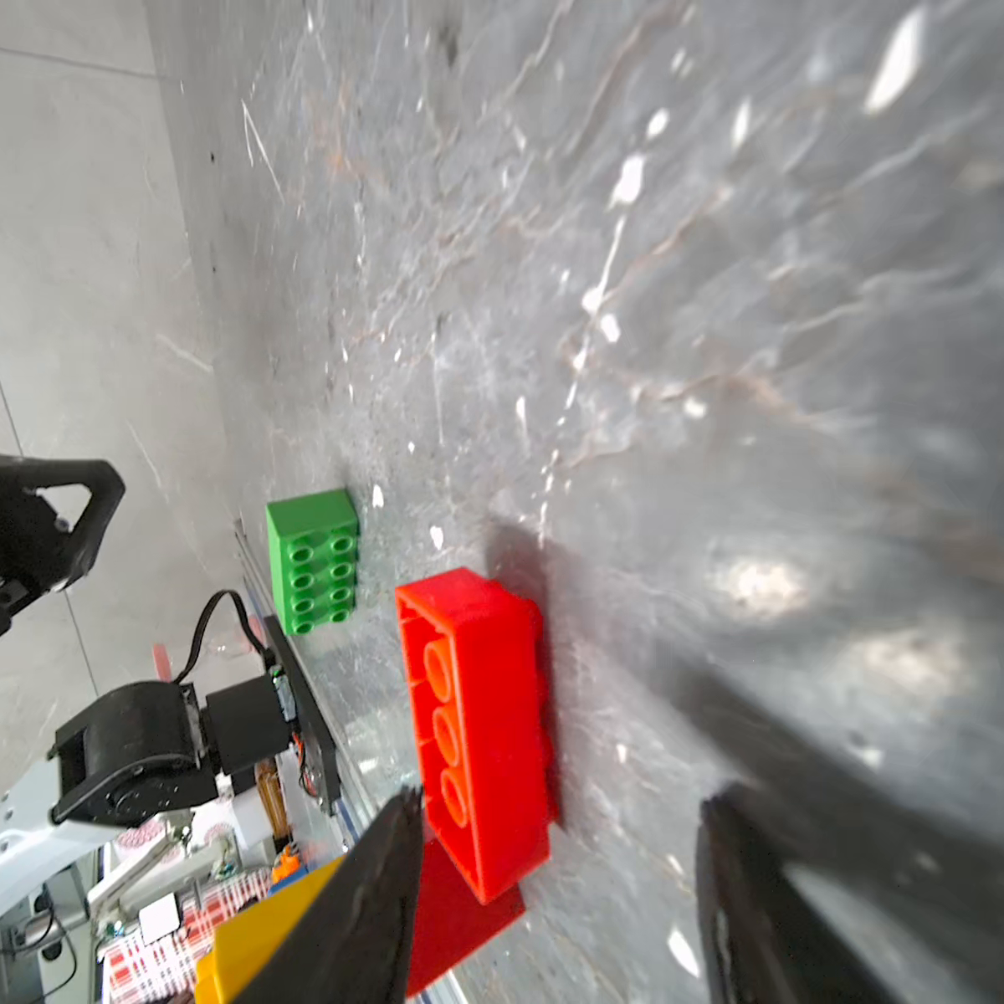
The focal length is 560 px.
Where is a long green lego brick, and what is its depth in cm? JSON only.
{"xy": [314, 531], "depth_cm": 23.1}
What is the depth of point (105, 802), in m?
0.38
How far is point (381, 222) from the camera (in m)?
0.16
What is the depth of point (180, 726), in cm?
40.6
